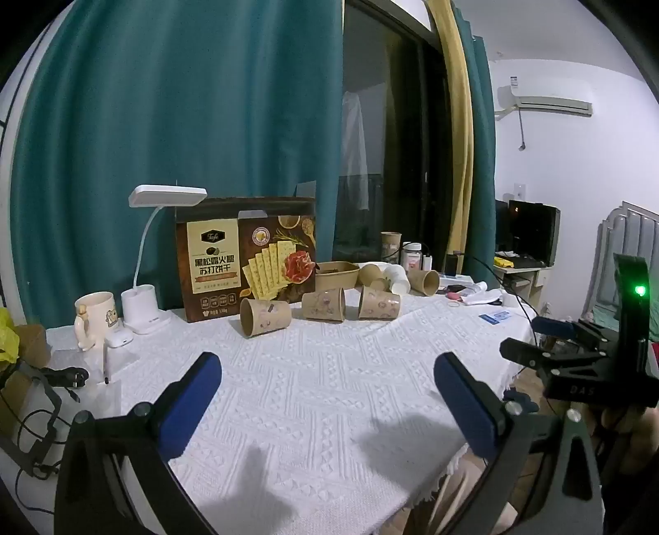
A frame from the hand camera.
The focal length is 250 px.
Tell me the distance from the camera to the point at <208, 454>. Roughly is fine. Spell it out. two hundred millimetres
Point to the brown paper bowl. (Use "n/a" if it's out of view.) <338, 274>
Give the pixel coordinates of a white tablecloth. (Use "n/a" if it's out of view.) <313, 395>
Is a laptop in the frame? no
